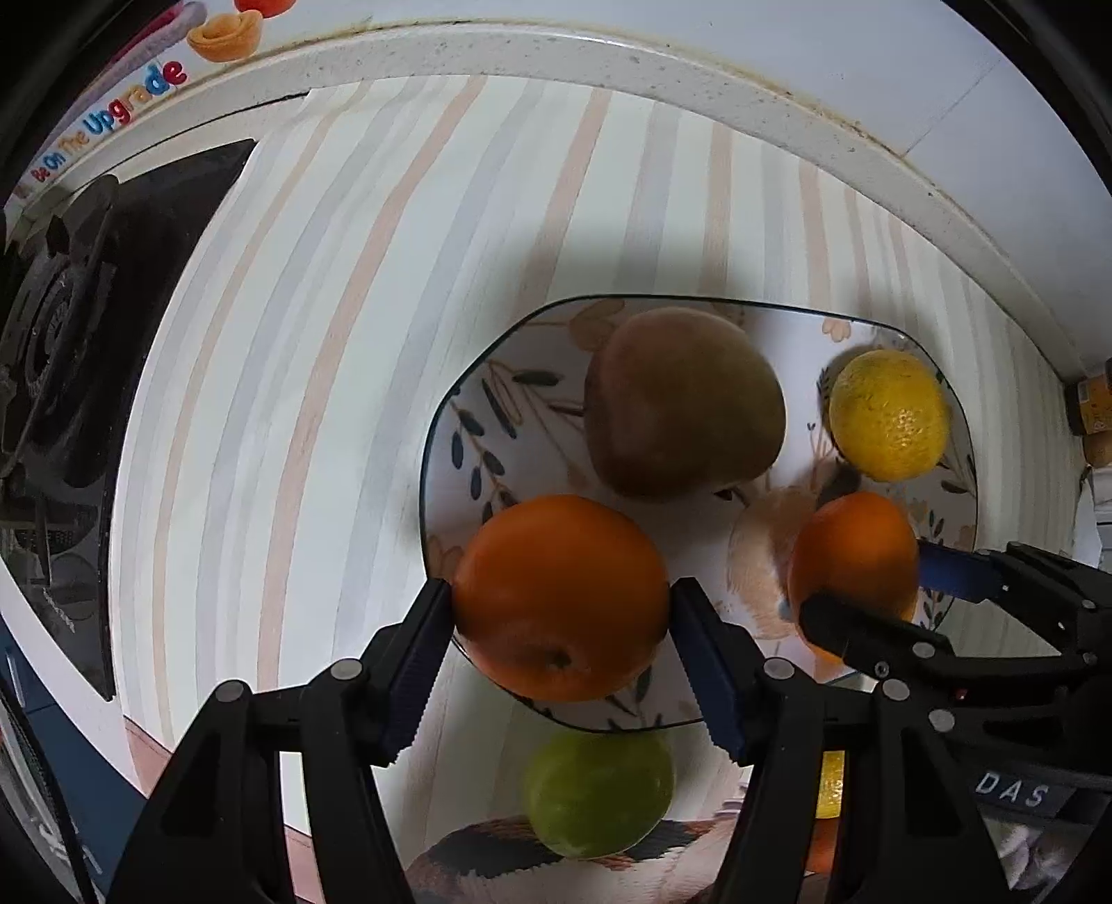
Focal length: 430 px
[request] How much is the width of the orange at 557,585? (Unit: centimetres)
[reply] About 5.5 cm
[request] Which is the closer of the two, the yellow fruit at 889,416 or the brown fruit at 681,400?
[reply] The brown fruit
[request] How far does the camera sit from the floral oval plate? (Unit: centimetres)
[reply] About 15.1 cm
